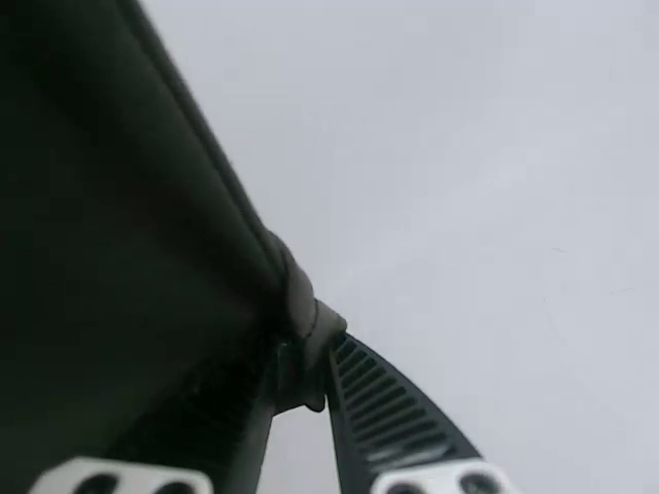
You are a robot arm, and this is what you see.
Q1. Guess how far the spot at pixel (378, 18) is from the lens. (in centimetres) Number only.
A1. 48.1

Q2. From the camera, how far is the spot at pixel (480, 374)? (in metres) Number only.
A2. 0.429

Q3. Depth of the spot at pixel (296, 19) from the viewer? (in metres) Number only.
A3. 0.480

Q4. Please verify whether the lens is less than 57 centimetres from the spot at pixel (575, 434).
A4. Yes

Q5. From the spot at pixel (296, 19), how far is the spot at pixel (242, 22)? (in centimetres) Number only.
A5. 5.5

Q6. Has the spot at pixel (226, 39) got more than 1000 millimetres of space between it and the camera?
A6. No

